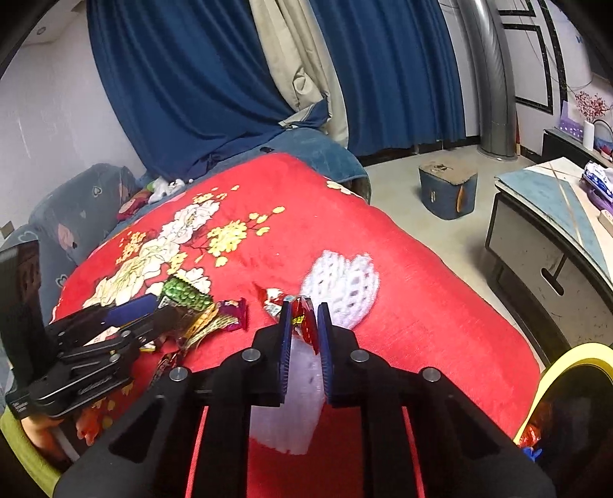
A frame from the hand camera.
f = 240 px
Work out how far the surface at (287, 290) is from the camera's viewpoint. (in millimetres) 222 millimetres
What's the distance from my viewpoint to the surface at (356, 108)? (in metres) 1.459 metres
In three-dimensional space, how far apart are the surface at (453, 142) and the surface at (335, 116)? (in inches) 46.3 inches
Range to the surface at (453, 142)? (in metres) 1.676 metres
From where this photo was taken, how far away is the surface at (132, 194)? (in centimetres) 142.9 centimetres
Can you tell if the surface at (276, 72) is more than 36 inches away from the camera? yes
